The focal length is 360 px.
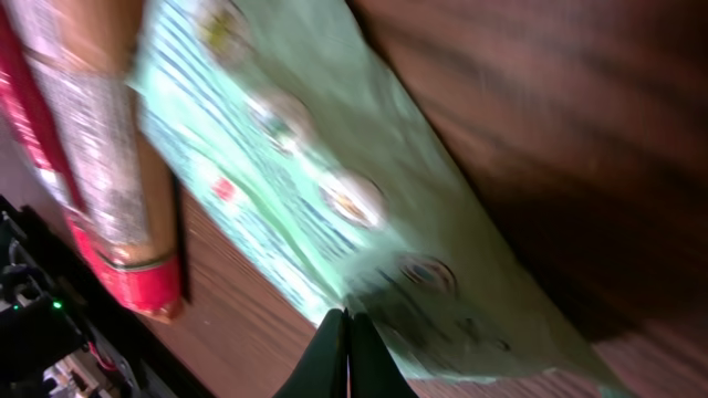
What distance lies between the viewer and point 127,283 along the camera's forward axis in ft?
0.583

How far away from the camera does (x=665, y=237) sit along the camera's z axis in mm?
62

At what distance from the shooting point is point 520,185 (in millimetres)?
73

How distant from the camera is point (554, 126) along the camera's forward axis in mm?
64

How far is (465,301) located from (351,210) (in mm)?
33

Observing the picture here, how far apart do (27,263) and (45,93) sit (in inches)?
14.47

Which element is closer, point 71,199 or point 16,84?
point 16,84

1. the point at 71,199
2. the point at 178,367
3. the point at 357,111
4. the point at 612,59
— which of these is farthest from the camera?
the point at 178,367

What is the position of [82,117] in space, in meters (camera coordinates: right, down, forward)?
(-0.087, -0.026, 0.115)

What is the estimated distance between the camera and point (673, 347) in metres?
0.070

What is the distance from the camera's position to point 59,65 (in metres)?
0.104

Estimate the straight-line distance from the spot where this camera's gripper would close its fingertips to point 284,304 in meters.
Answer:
0.066

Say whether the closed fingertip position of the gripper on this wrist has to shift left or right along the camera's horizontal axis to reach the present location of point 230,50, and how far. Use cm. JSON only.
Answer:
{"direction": "left", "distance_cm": 2.7}

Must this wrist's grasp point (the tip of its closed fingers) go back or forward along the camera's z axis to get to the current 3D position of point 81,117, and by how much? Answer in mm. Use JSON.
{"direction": "forward", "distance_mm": 21}

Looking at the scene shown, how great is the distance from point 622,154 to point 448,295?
1.71 inches

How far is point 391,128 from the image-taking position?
7.8cm

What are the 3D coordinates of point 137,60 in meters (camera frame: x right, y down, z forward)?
(-0.066, -0.043, 0.110)

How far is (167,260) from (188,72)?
0.120 meters

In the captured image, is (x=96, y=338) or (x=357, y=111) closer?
(x=357, y=111)

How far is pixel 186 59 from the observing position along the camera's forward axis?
0.291 feet

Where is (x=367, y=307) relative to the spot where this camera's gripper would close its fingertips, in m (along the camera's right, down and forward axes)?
(0.005, -0.005, 0.001)

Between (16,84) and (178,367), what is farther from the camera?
(178,367)

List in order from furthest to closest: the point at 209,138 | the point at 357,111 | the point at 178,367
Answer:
the point at 178,367, the point at 209,138, the point at 357,111

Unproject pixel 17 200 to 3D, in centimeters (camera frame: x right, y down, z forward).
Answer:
(-40.1, 0.4, 42.7)

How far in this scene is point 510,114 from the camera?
68mm
